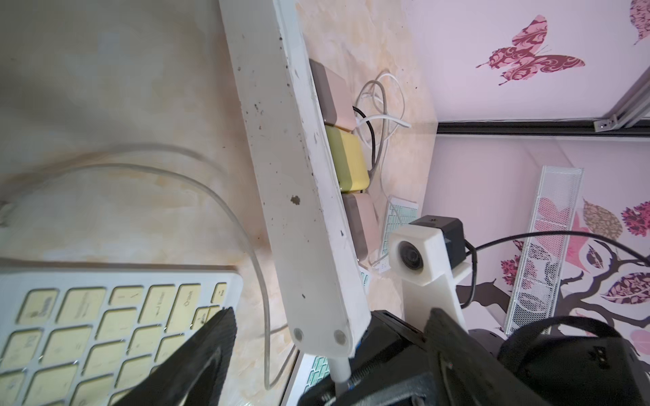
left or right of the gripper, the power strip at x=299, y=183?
left

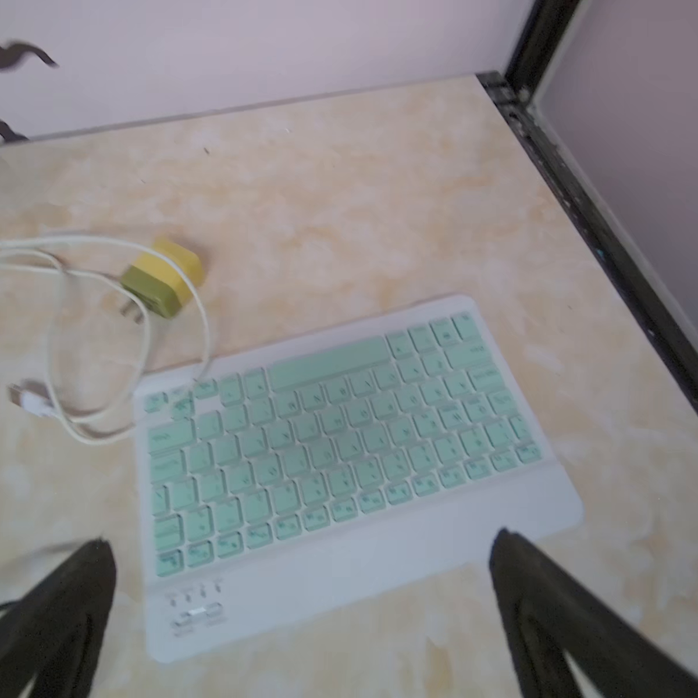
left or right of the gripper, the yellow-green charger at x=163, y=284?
left

